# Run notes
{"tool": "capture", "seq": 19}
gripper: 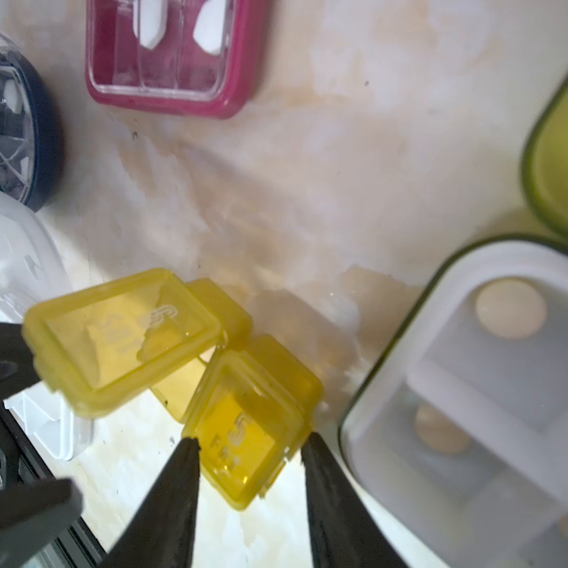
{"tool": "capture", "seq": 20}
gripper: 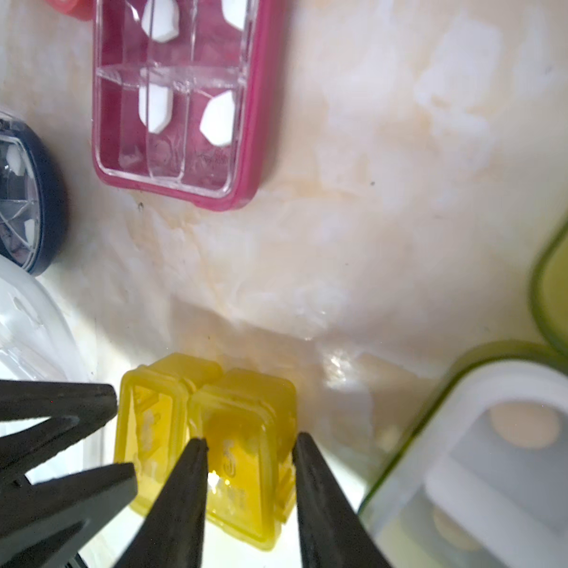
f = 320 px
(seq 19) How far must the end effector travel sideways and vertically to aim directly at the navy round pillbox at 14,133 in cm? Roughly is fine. left: 12 cm, up: 8 cm
